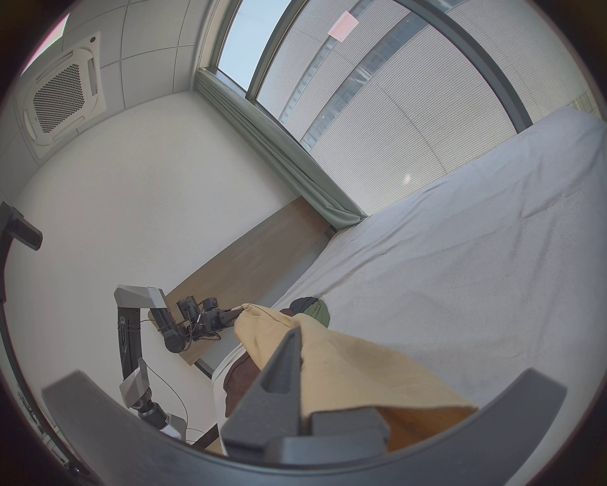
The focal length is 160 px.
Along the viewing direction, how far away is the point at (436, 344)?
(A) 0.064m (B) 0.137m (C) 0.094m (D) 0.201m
D

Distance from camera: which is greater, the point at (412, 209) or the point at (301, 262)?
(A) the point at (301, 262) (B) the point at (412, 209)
A

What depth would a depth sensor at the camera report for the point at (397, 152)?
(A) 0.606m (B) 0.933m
B

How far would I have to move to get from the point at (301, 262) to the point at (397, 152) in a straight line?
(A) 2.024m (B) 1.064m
B

